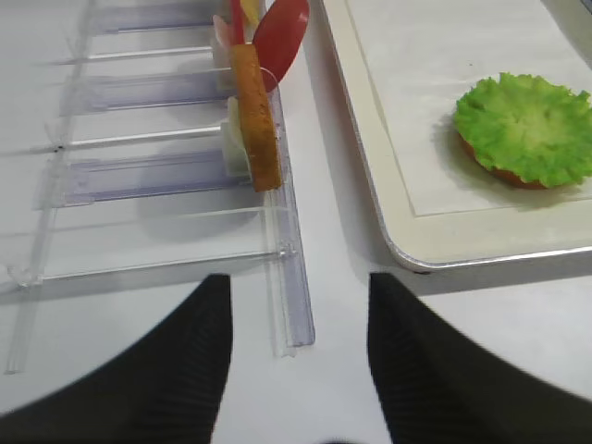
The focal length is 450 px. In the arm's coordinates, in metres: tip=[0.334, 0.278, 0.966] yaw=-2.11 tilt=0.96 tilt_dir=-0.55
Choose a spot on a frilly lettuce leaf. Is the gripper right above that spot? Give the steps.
Frilly lettuce leaf: at (527, 127)
Where the gripper would land: (291, 411)
Error right in the picture ≈ 0.183 m
Error up in the picture ≈ 0.198 m
Picture right, in the arm's axes = (cos(yaw), sin(yaw)) = (cos(-2.11), sin(-2.11)) = (-0.513, -0.858)
Picture up, in the arm's axes = (-sin(yaw), cos(yaw)) = (0.858, -0.513)
Move = error right × picture right + error up × picture up = 0.183 × (-0.513, -0.858) + 0.198 × (0.858, -0.513) = (0.076, -0.259) m
Target = tip + move = (0.334, 0.278) + (0.076, -0.259) = (0.410, 0.019) m
Length of the move = √(0.076² + (-0.259)²) = 0.270 m
Lined up (within 0.02 m)? 0.270 ≥ 0.02, so no
